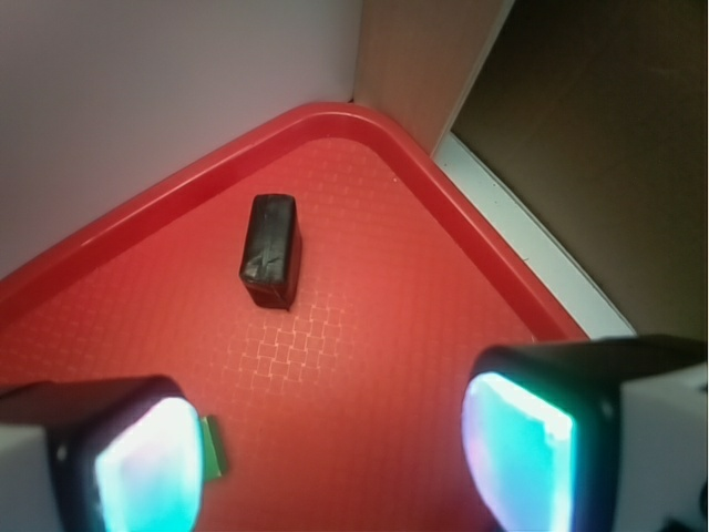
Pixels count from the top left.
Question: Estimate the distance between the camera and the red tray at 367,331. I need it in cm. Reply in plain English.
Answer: The picture puts the red tray at 367,331 at a depth of 20.2 cm.

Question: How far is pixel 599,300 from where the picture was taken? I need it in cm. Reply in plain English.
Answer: By my estimate, pixel 599,300 is 21.9 cm from the camera.

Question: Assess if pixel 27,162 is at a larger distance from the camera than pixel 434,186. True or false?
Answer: false

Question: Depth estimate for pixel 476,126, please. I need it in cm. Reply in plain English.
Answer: Pixel 476,126 sits 23.1 cm from the camera.

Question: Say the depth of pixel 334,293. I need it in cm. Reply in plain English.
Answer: Measured from the camera, pixel 334,293 is 20.7 cm away.

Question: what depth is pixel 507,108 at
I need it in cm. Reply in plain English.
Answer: The camera is separated from pixel 507,108 by 20.5 cm.

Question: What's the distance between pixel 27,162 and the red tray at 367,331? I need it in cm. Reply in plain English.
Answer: The red tray at 367,331 lies at a distance from pixel 27,162 of about 18.4 cm.

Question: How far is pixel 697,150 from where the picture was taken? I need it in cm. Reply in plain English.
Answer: Pixel 697,150 has a depth from the camera of 13.6 cm.

